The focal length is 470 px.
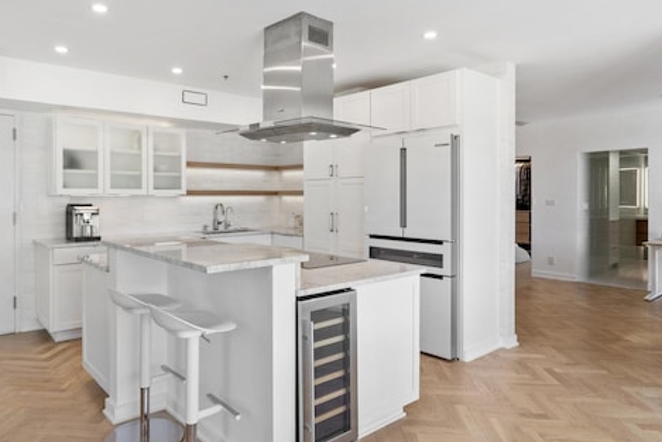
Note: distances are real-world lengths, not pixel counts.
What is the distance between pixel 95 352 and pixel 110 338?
0.47m

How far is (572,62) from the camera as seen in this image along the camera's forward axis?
4371 millimetres

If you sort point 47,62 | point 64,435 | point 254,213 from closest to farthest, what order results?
point 64,435, point 47,62, point 254,213

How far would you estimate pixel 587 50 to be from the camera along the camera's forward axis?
13.1 feet

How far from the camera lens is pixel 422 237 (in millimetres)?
4062

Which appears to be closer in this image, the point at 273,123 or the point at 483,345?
the point at 273,123

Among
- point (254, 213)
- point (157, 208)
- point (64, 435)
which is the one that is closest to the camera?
point (64, 435)

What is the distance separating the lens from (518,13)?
3.14 m

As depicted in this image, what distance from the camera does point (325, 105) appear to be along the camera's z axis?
324 centimetres

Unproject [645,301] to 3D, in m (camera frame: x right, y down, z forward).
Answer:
(3.84, 0.98, 6.29)

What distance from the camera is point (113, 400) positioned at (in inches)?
107

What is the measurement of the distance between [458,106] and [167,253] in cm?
264

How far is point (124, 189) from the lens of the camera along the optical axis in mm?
4776

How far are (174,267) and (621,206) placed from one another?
7.04m

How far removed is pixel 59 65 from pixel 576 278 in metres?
7.40

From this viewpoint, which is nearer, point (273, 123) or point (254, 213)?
point (273, 123)

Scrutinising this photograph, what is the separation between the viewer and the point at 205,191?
563cm

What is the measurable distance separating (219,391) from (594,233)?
6.85 m

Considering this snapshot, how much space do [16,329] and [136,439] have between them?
270cm

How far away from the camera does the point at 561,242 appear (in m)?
7.62

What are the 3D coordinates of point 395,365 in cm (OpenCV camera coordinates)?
(37, 83, 284)

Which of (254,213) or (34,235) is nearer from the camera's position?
(34,235)

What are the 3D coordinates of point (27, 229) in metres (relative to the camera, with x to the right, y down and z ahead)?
(-2.97, 0.09, 4.37)
